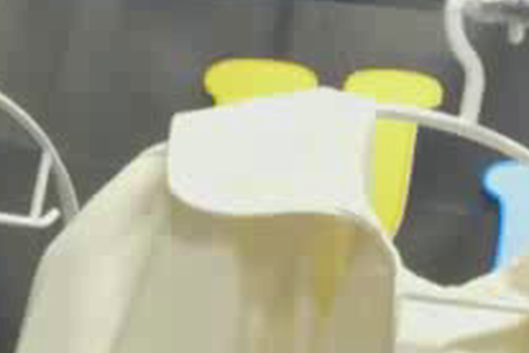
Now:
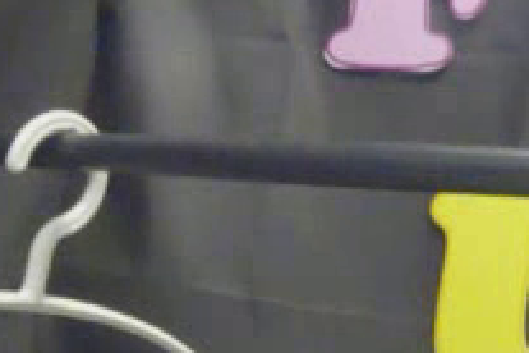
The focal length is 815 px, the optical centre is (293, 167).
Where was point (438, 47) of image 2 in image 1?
out of view
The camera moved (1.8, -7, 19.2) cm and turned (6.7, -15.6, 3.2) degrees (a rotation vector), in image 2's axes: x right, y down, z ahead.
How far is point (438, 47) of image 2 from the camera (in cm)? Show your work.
In image 1: out of view, so can't triangulate
Depth by eye ≈ 111.6 cm
